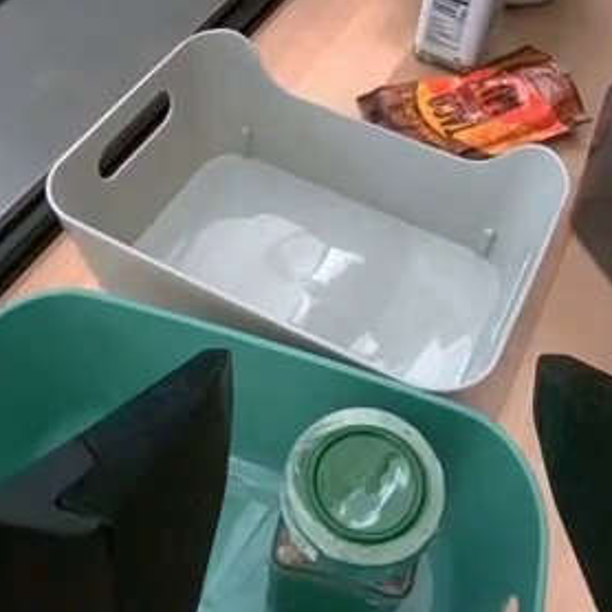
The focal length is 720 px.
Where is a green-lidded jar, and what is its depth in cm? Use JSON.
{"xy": [362, 489], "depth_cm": 19.4}
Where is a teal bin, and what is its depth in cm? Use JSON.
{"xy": [71, 351], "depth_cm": 27.9}
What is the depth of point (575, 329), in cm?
35.7
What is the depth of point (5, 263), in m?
0.35
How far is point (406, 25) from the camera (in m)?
0.50
